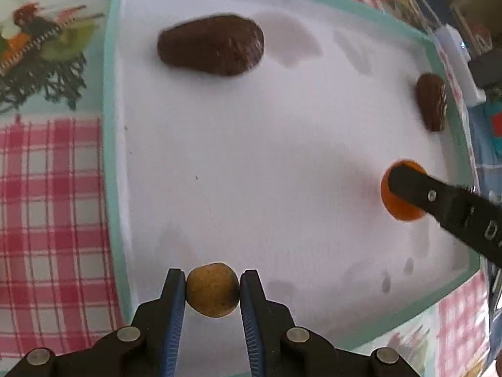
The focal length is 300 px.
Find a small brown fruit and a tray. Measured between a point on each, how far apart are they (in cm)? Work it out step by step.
Small brown fruit: pixel (210, 285), depth: about 11.7 cm
Tray: pixel (259, 169), depth: about 16.3 cm
Offset across the image: about 5.8 cm
Depth offset = 16.3 - 11.7 = 4.6 cm
Distance = sqrt(offset across the image^2 + depth offset^2) = sqrt(5.8^2 + 4.6^2) = 7.4 cm
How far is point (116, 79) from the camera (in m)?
0.146
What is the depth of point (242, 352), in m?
0.146
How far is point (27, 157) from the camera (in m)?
0.133
